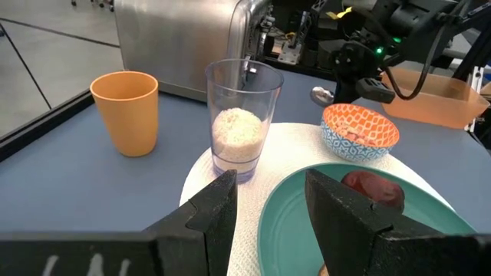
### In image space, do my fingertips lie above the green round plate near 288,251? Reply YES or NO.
YES

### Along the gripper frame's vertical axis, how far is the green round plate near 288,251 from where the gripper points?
down: 14.5 cm

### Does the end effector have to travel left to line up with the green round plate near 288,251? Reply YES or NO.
NO

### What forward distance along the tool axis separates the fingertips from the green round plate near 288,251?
11.0 cm

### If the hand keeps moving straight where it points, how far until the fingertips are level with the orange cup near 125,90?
25.5 cm

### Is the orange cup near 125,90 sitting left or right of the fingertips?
left

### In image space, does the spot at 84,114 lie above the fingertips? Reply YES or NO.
YES

